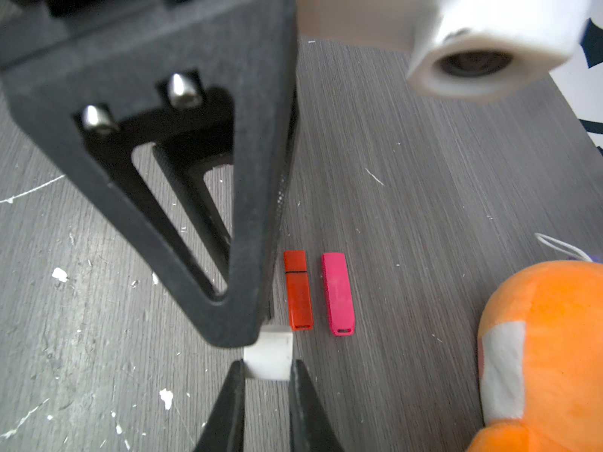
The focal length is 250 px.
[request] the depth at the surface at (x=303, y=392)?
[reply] around 7.6 cm
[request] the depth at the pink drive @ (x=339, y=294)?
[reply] around 19.5 cm
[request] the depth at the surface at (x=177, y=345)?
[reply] around 15.8 cm
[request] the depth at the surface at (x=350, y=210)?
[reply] around 24.0 cm
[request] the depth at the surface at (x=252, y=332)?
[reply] around 7.1 cm
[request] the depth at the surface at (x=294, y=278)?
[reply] around 19.1 cm
